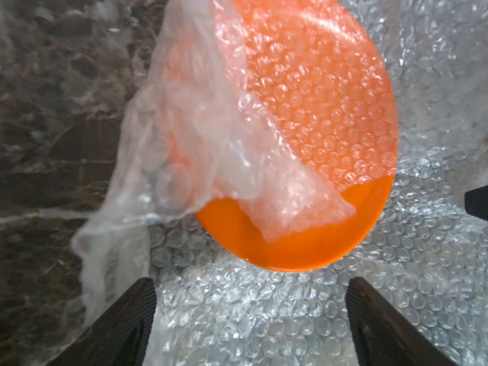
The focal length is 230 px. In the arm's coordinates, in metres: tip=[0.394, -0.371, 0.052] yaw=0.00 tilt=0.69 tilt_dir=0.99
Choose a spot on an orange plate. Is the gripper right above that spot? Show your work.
Orange plate: pixel (319, 80)
Spot straight below the gripper: (224, 264)
Offset right in the image ≈ 0.052 m
Offset up in the image ≈ 0.099 m
Image right, in the arm's axes = (cos(yaw), sin(yaw)) = (cos(0.00), sin(0.00)) = (1.000, 0.000)
Image up, in the arm's axes = (-sin(yaw), cos(yaw)) = (0.000, 1.000)
Move = offset right × image right + offset up × image up = 0.052 × (1.000, 0.000) + 0.099 × (0.000, 1.000) = (0.052, 0.099) m
Goal = tip + move = (0.394, -0.371) + (0.052, 0.099) = (0.446, -0.272) m
Length of the move = √(0.052² + 0.099²) = 0.112 m
Lined up (within 0.02 m)? 0.112 ≥ 0.02, so no
